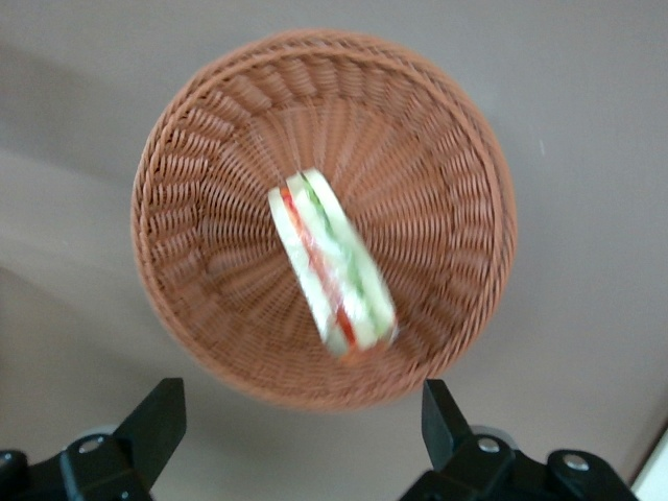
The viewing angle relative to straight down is 13°.
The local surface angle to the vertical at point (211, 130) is 27°.
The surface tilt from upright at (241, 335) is 37°.
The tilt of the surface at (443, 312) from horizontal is 61°.
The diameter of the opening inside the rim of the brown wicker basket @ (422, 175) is 0.274 m.
